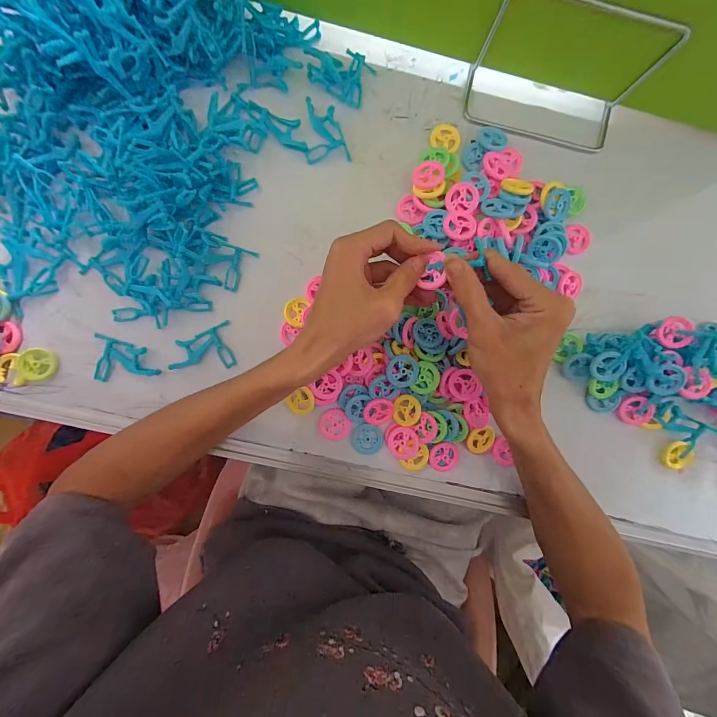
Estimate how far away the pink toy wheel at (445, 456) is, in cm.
32.6
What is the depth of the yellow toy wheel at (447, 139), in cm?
33.4
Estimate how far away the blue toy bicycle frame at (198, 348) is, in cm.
31.6
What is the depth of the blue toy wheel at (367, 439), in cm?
32.8
